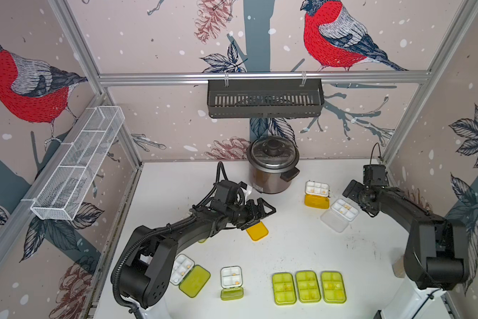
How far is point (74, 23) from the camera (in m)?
0.81
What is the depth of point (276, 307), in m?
0.82
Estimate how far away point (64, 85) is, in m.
0.82
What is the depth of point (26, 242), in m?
0.67
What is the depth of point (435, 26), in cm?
83.9
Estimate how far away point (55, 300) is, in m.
0.76
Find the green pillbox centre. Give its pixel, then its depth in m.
(283, 287), 0.853 m
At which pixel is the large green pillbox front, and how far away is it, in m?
(308, 284), 0.859 m
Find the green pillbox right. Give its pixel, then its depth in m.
(333, 284), 0.858 m
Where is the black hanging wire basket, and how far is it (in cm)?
(304, 98), 95.8 cm
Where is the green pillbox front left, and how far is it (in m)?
(191, 277), 0.879 m
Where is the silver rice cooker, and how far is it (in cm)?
(272, 159), 98.3 cm
